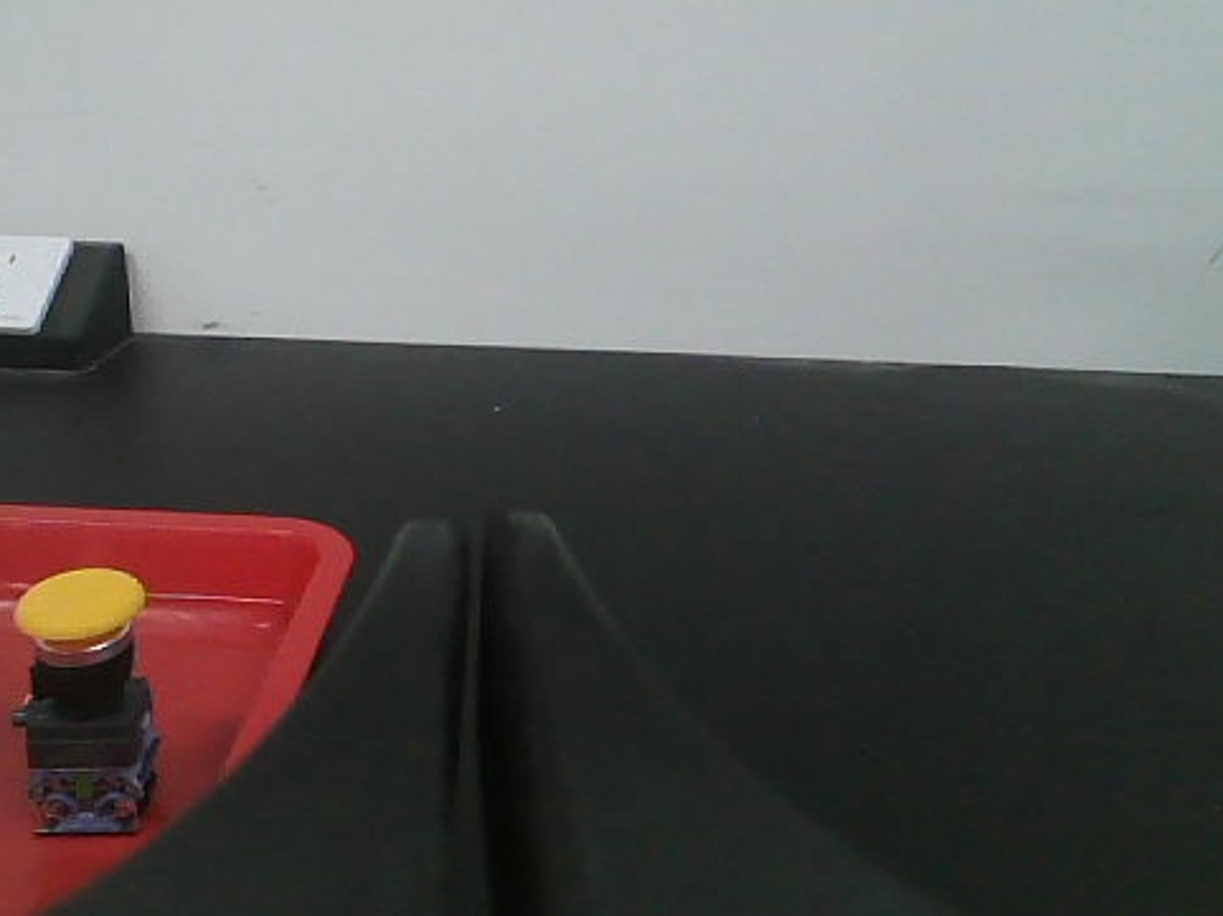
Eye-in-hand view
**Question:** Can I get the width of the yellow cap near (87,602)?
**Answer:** Around 38 mm

